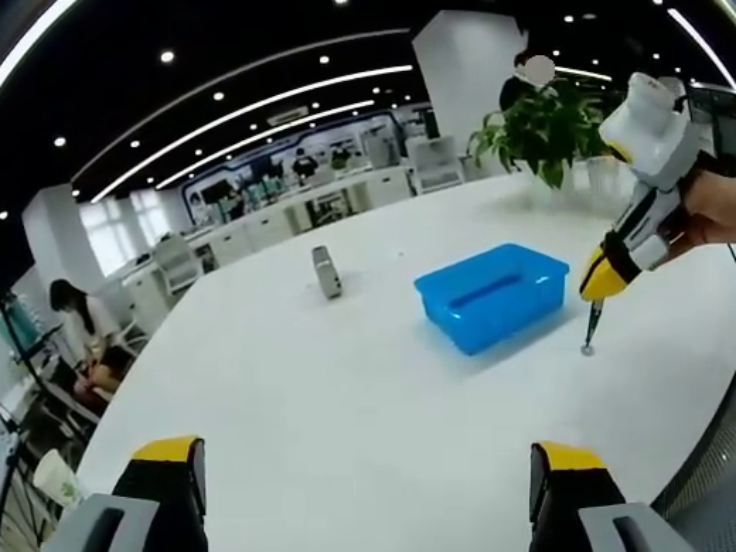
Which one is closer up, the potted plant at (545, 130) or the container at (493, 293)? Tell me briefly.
Pretty sure it's the container.
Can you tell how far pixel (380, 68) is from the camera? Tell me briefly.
It's about 4.08 meters away.
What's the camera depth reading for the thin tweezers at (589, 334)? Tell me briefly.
0.24 meters, roughly.
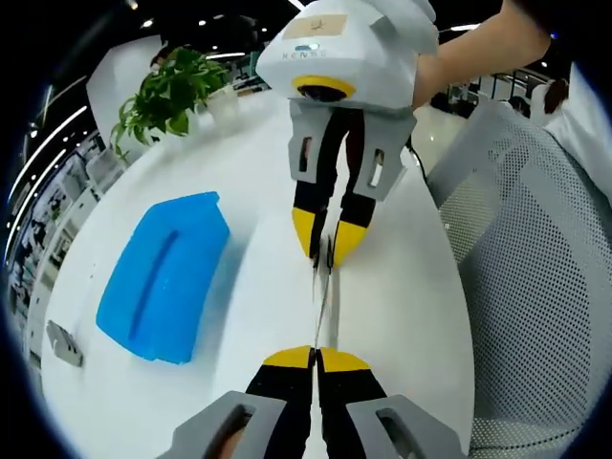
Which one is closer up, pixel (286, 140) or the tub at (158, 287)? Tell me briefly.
Pretty sure it's the tub at (158, 287).
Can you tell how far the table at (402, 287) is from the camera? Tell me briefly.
It's about 0.16 meters away.
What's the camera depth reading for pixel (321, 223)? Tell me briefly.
0.16 meters, roughly.
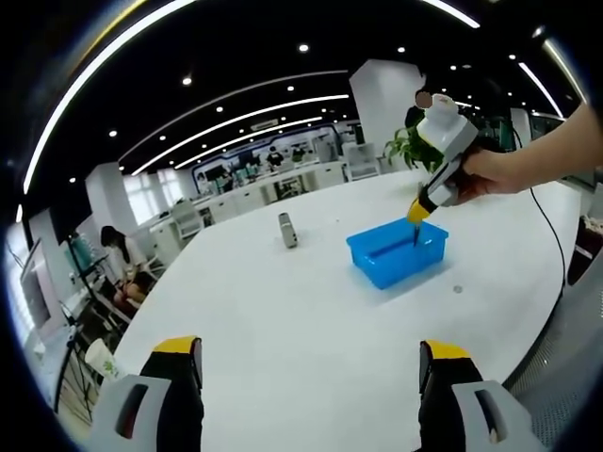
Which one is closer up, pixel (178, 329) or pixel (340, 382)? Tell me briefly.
Pretty sure it's pixel (340, 382).
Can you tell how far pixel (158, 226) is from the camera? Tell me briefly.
It's about 2.39 meters away.
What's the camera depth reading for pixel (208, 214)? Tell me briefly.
2.73 meters, roughly.
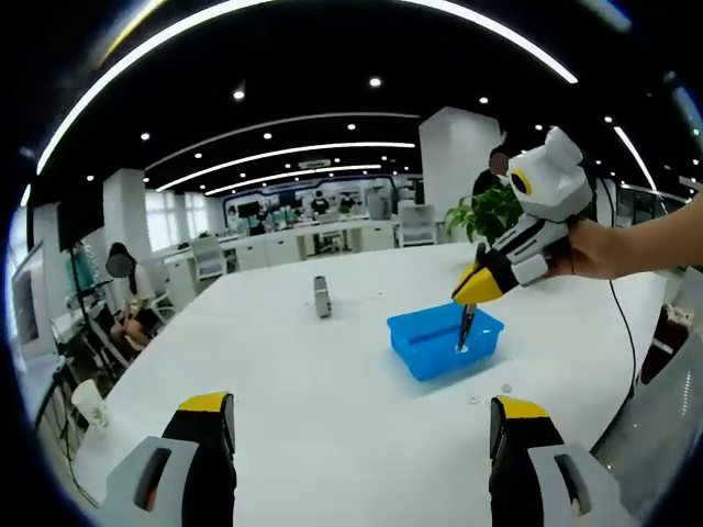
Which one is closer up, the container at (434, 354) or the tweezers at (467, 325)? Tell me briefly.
Pretty sure it's the tweezers.
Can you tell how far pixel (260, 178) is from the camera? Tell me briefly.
It's about 4.79 meters away.
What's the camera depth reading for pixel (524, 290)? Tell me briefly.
0.56 meters, roughly.
